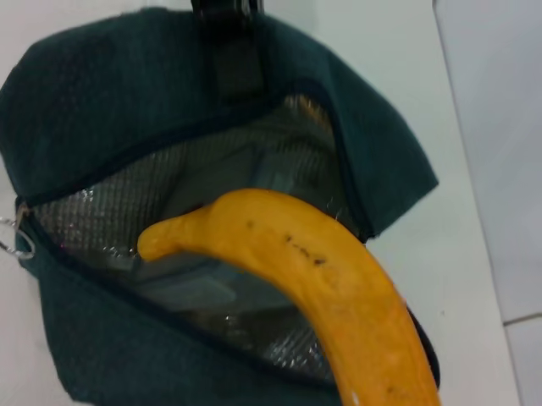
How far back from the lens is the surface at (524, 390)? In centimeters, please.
Looks like 47 cm.
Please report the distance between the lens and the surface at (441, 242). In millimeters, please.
500 mm or so.
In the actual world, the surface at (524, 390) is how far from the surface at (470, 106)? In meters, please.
Around 0.28 m.
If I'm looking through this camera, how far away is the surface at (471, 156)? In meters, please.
Approximately 0.53 m.
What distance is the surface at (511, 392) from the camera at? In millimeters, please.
Roughly 468 mm from the viewpoint.
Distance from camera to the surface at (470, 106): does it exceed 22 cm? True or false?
True
